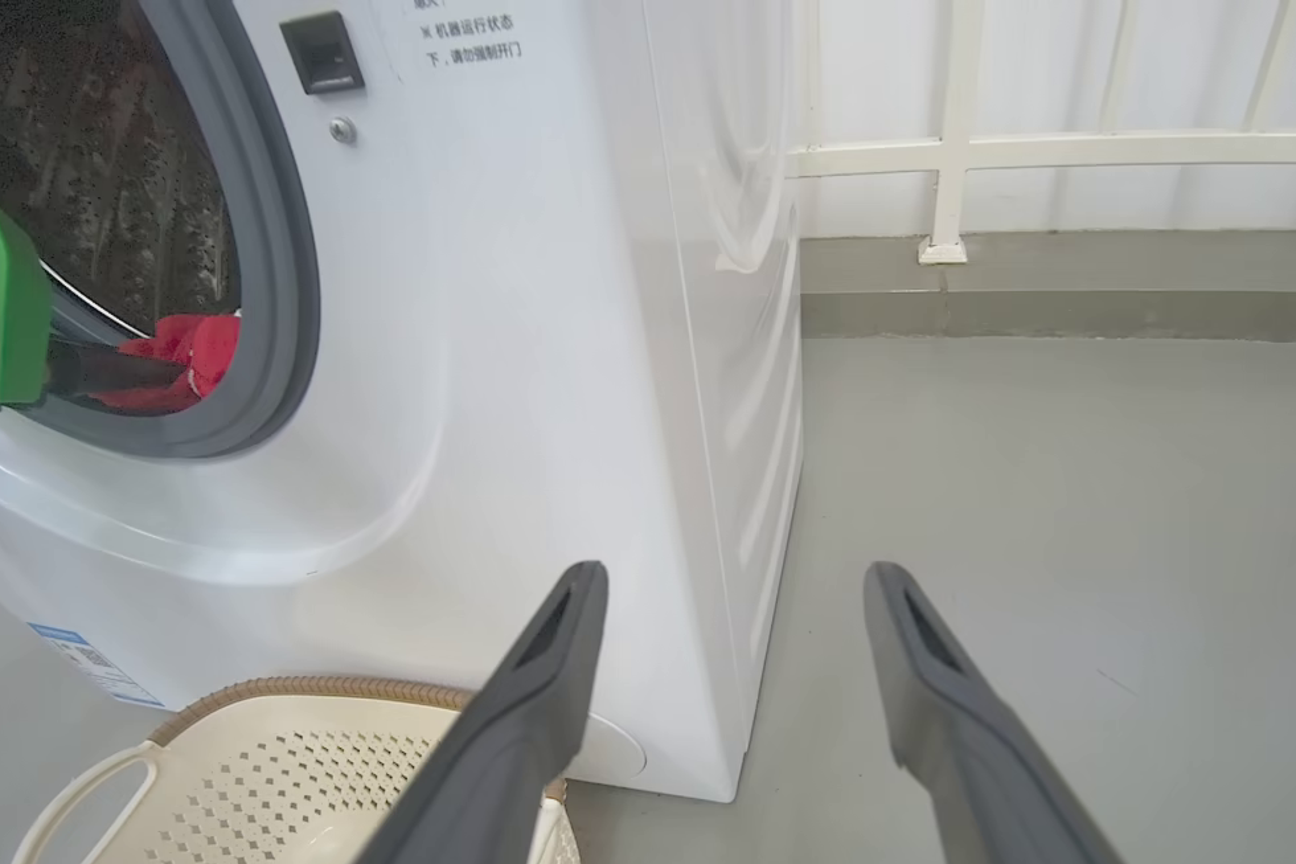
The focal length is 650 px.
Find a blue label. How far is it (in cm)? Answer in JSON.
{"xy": [86, 659], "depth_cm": 53.7}
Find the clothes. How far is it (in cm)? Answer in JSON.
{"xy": [192, 351], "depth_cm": 35.0}
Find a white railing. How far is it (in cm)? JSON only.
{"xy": [954, 146], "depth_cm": 95.3}
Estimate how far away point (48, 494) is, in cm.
39.9
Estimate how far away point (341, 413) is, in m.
0.306
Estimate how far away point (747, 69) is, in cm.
36.2
